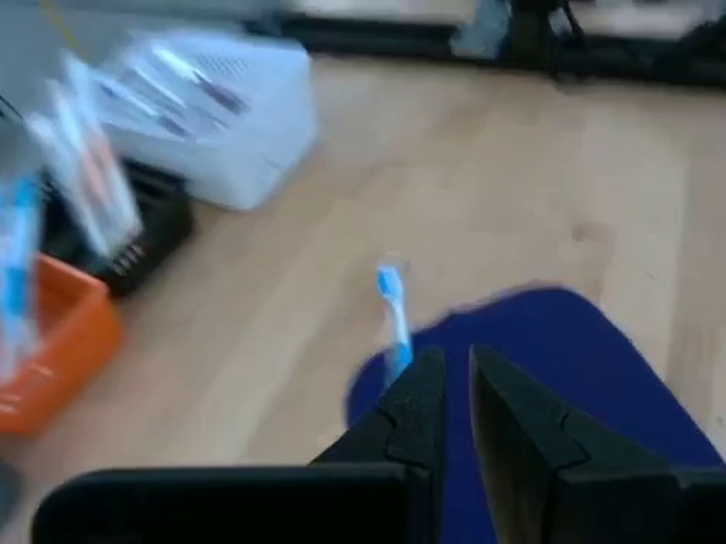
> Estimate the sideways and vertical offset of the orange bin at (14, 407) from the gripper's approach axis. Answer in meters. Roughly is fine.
0.26 meters left, 0.12 meters down
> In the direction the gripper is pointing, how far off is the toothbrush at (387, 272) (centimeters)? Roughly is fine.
About 25 centimeters
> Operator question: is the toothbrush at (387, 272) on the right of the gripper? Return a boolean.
False
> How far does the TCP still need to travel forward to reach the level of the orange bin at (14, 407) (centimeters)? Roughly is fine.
About 16 centimeters
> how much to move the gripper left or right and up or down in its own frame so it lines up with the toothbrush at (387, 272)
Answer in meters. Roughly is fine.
0.03 meters left, 0.07 meters down
